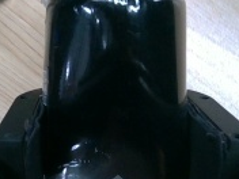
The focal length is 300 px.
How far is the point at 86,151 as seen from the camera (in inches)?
2.92

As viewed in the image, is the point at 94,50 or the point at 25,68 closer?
the point at 94,50

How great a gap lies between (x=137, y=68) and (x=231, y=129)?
2.7 centimetres

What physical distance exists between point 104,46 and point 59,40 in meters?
0.012

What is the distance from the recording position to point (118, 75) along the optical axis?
0.075 meters

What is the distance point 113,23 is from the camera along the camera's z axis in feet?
0.243

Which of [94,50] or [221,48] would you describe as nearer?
[94,50]

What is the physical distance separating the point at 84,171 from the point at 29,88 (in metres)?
0.121

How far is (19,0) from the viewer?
18.6 cm

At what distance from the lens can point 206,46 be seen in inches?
6.90

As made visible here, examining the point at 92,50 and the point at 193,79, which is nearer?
the point at 92,50

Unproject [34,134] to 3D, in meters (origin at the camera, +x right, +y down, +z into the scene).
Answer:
(-0.021, 0.011, 0.072)

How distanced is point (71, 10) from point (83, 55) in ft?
0.039

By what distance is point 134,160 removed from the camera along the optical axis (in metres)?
0.074

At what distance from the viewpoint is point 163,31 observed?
0.077 meters

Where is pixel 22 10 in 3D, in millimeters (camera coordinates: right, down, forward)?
(-63, -51, 186)

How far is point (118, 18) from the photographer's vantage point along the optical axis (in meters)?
0.074

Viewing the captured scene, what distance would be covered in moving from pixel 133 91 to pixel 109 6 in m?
0.022

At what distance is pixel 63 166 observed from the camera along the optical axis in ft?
0.247

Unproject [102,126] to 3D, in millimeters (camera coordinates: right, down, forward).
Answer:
(-4, 9, 74)
